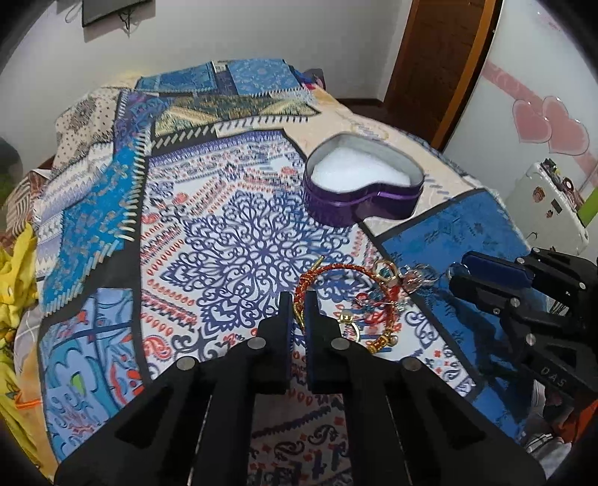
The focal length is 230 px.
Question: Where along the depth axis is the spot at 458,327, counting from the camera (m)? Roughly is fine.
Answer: 0.12 m

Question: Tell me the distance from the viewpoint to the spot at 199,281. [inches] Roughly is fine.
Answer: 5 in

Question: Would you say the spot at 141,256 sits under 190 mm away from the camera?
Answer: yes

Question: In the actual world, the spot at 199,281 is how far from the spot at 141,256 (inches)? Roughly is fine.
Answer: 2 in

